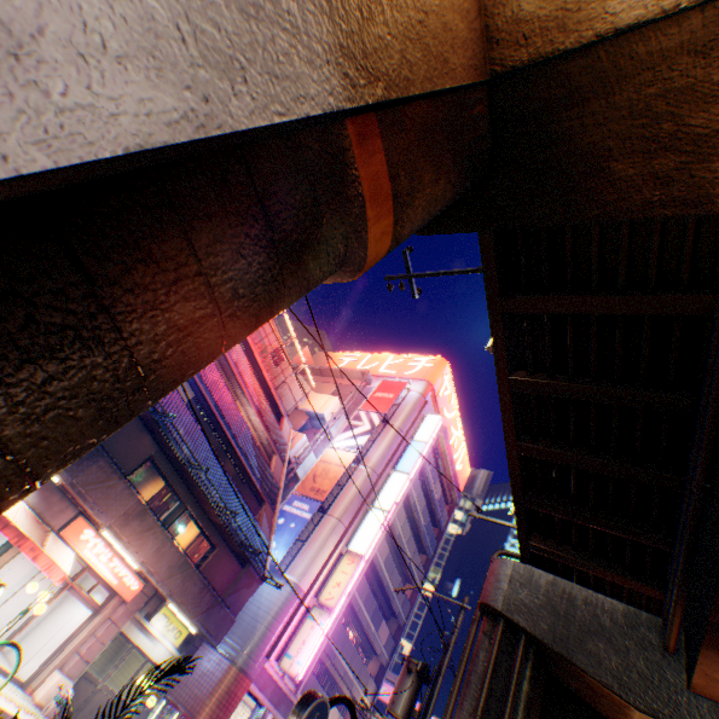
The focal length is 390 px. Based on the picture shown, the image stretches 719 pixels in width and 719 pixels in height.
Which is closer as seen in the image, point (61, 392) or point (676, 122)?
point (61, 392)

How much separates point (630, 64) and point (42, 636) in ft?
70.7

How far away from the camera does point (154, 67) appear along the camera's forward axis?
925mm

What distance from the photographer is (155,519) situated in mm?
13667

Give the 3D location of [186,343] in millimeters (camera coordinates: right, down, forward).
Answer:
(-669, -61, 1477)

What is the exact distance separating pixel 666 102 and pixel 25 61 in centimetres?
412

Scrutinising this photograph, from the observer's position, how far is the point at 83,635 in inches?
517

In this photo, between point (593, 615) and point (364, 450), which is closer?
point (593, 615)

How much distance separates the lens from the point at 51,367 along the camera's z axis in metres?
1.10

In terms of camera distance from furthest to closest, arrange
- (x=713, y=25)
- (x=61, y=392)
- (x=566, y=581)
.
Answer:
(x=566, y=581) > (x=713, y=25) > (x=61, y=392)

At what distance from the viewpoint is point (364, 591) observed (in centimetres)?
2700

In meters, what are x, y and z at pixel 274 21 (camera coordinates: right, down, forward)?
(-0.27, -1.07, 1.23)

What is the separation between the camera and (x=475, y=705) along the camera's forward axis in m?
8.65

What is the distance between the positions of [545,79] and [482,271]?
11.5 ft

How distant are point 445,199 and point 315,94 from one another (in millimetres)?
2280

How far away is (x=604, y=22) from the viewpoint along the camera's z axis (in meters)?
2.53

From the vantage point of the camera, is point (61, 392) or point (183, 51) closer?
point (183, 51)

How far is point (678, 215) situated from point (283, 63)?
3692 mm

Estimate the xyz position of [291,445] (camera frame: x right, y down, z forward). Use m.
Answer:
(-4.99, 6.27, 28.13)

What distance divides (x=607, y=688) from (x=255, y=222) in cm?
1135

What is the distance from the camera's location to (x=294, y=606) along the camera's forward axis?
2128cm

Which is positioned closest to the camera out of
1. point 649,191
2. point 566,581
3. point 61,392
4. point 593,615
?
point 61,392

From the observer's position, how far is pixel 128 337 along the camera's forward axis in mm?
1275
